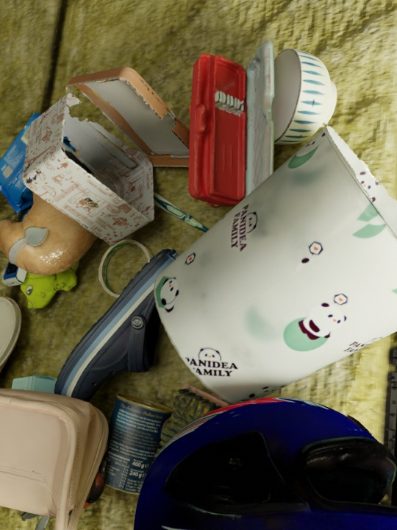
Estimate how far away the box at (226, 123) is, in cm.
84.1
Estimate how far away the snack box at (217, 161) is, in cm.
91.7
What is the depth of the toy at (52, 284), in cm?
101.8
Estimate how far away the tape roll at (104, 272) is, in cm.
96.2
